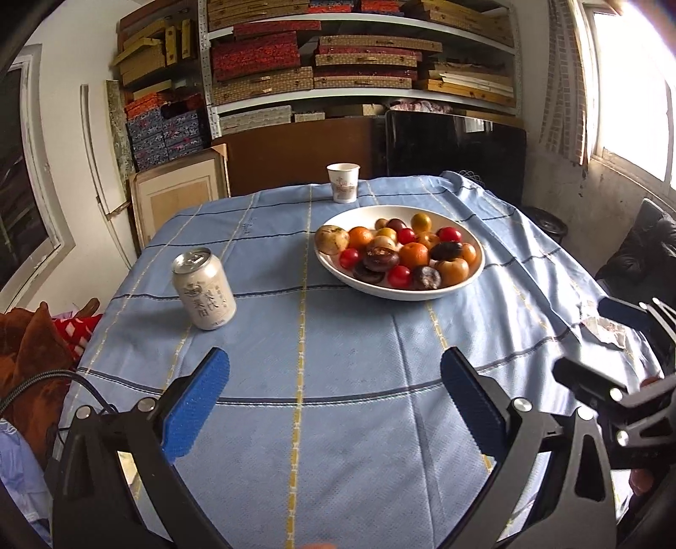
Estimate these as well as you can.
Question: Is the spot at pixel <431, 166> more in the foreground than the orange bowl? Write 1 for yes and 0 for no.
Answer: not found

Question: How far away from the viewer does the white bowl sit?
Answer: 47.9 cm

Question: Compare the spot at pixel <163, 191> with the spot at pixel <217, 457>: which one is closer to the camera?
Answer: the spot at pixel <217, 457>

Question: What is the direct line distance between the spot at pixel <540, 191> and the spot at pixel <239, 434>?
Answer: 189.2 cm

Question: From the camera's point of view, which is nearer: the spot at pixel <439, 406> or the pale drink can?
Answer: the spot at pixel <439, 406>

